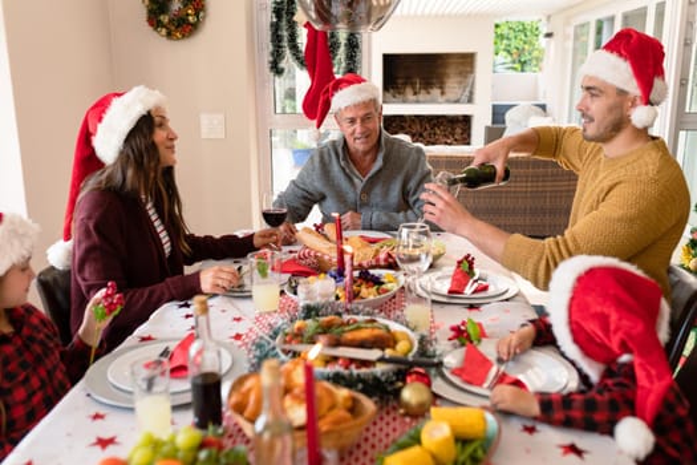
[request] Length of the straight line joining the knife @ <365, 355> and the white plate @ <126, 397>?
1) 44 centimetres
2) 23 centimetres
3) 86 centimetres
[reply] 1
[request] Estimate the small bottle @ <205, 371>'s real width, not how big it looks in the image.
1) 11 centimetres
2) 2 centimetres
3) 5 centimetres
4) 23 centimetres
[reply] 3
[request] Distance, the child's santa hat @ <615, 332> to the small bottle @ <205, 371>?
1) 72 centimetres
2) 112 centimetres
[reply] 1
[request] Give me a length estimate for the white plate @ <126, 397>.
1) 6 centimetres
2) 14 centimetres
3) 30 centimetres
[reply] 3
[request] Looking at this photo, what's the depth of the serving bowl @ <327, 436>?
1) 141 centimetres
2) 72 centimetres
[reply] 1
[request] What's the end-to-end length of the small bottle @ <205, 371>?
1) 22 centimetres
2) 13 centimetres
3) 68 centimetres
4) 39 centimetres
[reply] 1
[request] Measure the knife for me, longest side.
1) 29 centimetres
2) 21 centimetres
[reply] 1
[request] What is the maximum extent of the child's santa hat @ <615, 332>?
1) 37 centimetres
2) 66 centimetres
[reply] 1
